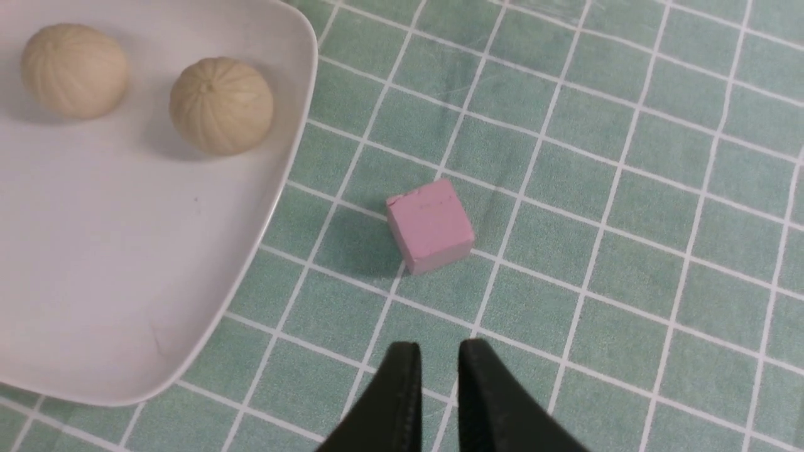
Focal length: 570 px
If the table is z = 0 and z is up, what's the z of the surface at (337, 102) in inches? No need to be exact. 0
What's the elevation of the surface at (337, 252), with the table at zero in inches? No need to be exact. 0
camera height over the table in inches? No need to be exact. 12
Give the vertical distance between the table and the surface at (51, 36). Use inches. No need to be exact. 2
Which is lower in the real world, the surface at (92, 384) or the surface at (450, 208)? surface at (92, 384)
